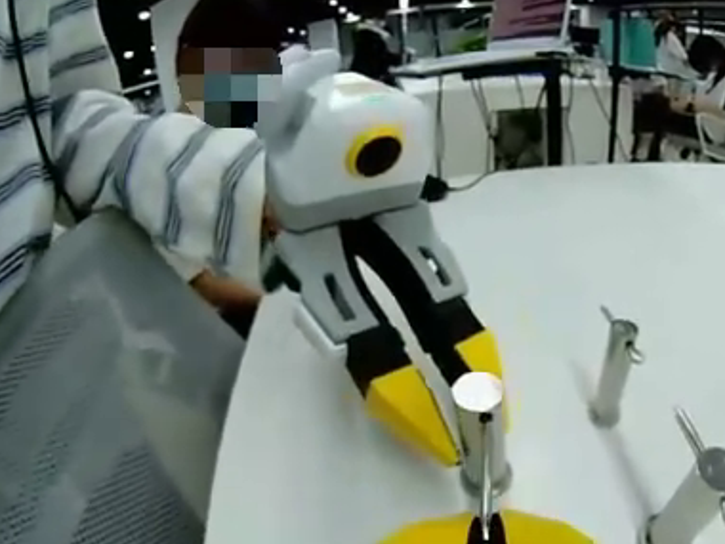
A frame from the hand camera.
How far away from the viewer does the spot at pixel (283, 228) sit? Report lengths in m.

0.197 m.

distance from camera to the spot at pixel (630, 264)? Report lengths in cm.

29.1 cm.

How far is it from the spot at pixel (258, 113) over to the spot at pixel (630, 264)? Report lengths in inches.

12.0 in.

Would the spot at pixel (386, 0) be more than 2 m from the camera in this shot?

Yes.

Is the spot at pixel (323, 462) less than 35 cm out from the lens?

Yes.

